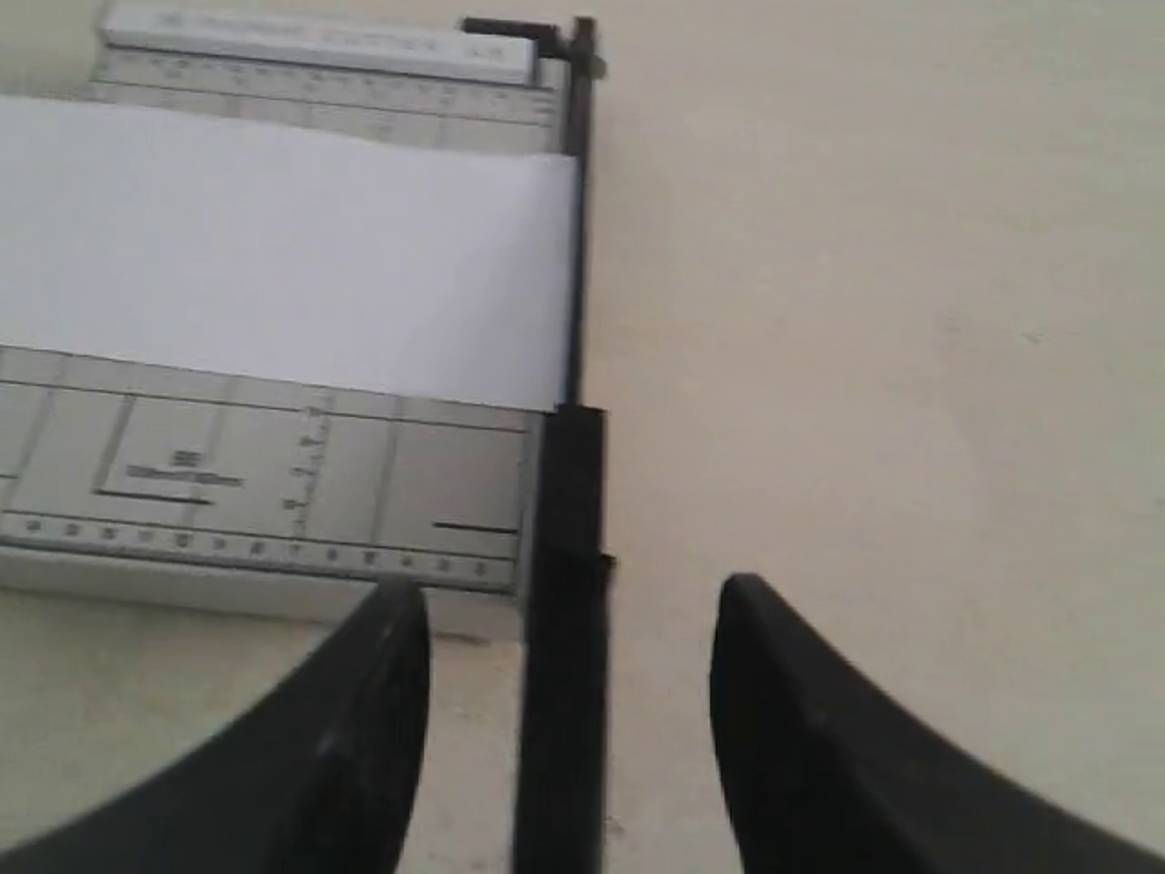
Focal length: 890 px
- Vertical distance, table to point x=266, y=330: 3.6 centimeters
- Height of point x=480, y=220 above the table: 3.6 centimeters
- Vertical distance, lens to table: 26.8 centimeters
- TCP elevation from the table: 14.9 centimeters
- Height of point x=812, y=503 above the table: 0.0 centimeters
